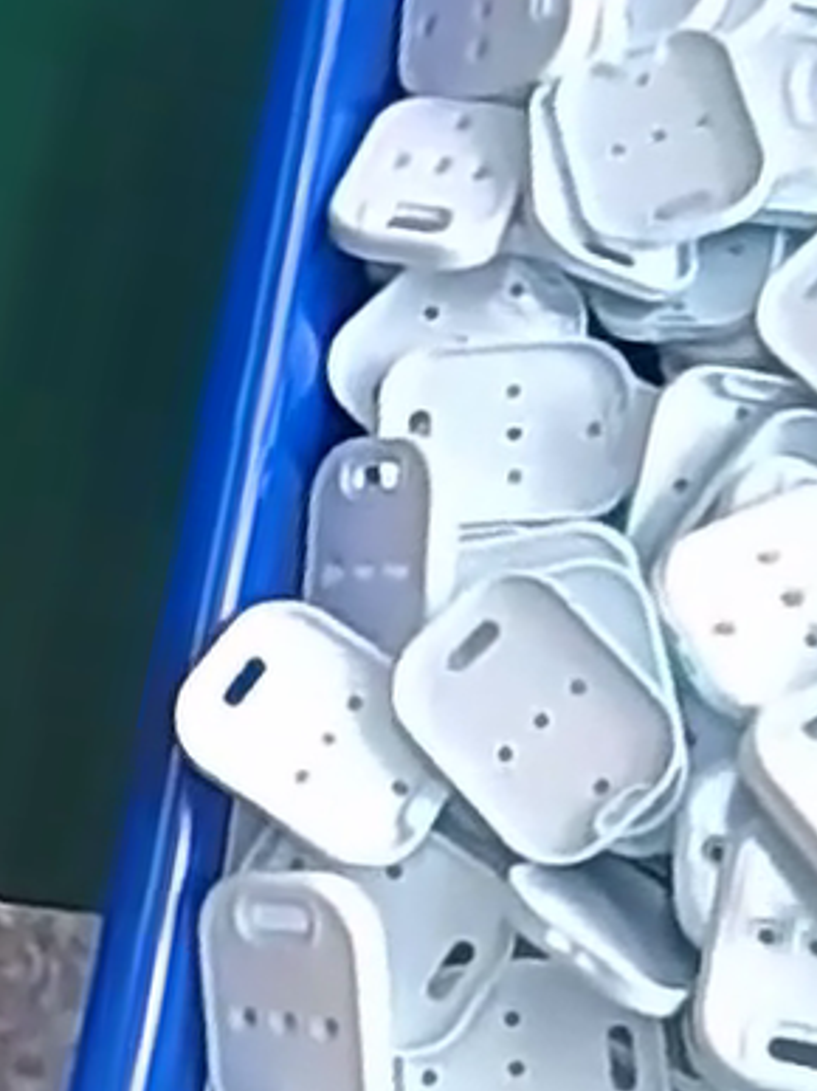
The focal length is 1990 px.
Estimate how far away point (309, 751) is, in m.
0.284
